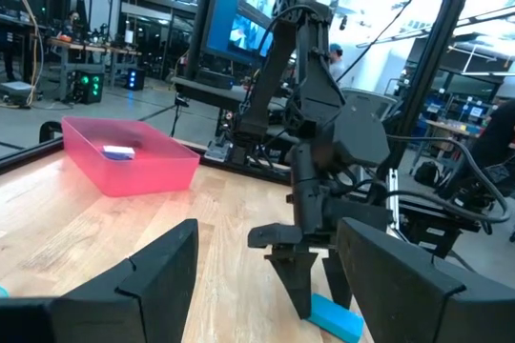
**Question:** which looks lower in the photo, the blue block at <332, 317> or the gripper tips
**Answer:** the blue block at <332, 317>

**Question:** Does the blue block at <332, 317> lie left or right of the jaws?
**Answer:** right

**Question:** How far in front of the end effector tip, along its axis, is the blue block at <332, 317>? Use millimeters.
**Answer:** 168

